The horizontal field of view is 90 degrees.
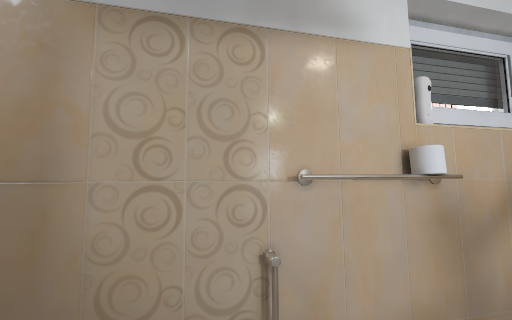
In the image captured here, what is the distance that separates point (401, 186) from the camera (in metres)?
0.913

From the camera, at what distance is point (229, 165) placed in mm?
771

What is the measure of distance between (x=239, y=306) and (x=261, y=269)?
118 mm

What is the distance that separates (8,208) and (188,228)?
434mm

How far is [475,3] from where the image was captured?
1.092 meters

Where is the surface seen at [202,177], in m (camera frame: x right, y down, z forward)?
(-0.156, 0.051, 0.749)

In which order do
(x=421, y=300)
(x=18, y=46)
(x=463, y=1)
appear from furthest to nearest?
(x=463, y=1) > (x=421, y=300) > (x=18, y=46)

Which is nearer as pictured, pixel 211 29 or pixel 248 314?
pixel 248 314

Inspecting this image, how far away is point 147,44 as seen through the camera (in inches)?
29.36

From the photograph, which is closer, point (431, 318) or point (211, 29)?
point (211, 29)

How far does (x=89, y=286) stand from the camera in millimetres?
655

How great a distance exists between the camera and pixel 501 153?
1.046 meters

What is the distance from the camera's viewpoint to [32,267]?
63.0 centimetres

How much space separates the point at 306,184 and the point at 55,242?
0.699 metres

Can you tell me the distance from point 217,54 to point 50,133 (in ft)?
1.654

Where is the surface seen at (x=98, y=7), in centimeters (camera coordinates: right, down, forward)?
(-44.4, -43.0, 72.3)

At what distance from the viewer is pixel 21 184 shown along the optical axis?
0.640 m

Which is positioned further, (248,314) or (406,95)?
(406,95)

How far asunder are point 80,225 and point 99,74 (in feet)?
1.338

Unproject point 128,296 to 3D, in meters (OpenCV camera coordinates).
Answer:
(-0.335, 0.359, 0.674)

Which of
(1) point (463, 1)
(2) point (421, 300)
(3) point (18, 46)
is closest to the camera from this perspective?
(3) point (18, 46)

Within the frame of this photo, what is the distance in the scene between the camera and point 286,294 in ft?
2.548

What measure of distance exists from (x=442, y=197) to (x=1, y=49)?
143.9cm
